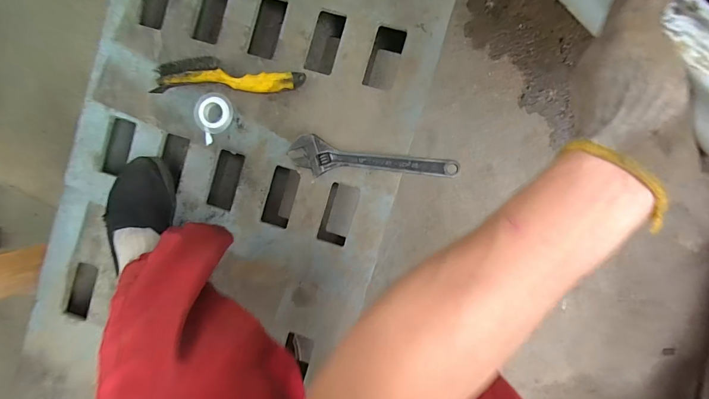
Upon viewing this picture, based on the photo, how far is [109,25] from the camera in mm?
649

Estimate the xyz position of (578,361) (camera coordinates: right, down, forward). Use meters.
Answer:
(0.679, 0.491, 1.072)

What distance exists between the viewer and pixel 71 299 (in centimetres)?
70.3

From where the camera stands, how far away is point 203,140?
2.097 feet

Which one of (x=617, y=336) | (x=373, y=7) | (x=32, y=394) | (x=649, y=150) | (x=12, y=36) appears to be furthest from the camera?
(x=617, y=336)

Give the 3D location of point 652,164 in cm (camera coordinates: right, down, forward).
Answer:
(17.4, -2.1, 20.6)

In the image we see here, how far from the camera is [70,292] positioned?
27.53 inches

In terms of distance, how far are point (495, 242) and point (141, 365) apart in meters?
0.27

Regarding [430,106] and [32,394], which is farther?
[430,106]

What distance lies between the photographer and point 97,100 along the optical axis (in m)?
0.65

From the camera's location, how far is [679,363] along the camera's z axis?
3.308ft

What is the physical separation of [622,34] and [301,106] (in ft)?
1.62

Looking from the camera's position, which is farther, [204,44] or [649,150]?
[204,44]

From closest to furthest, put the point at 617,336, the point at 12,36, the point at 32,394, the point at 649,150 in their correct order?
the point at 649,150
the point at 32,394
the point at 12,36
the point at 617,336

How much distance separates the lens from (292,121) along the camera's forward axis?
2.066 feet

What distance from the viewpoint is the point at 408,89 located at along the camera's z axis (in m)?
0.61

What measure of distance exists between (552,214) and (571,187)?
1.9 cm

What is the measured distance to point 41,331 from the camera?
0.66 metres

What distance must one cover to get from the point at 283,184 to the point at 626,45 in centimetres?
60.5

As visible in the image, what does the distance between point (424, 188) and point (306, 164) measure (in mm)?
508

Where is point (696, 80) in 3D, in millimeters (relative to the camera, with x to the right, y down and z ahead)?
(198, -69, 204)

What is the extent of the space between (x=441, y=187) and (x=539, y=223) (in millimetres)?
819

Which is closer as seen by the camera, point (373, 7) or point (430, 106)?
point (373, 7)
